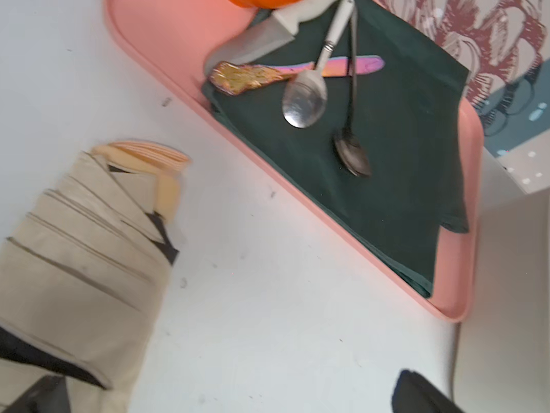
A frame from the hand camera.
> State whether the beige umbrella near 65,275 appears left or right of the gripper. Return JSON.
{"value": "left"}
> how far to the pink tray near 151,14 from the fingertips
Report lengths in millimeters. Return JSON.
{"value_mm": 238}
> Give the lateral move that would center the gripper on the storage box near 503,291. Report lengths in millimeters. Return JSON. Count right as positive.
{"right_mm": 228}
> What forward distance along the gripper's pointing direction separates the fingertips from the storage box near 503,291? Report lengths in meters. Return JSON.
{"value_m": 0.161}
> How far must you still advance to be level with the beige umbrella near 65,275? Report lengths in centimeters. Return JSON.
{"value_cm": 4.7}
